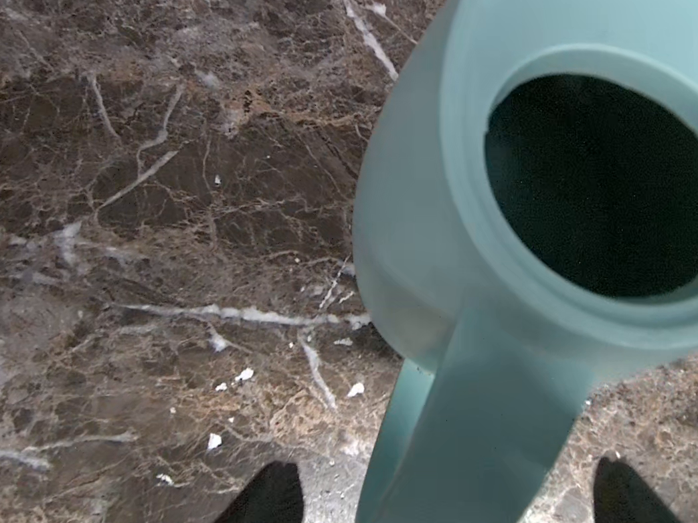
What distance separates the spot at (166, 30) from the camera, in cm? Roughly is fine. 26 cm.
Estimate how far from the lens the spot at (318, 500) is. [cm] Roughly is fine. 23 cm.
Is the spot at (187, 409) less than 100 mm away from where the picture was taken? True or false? False.
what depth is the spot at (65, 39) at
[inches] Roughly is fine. 10 in.
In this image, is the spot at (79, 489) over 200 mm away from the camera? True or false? True.
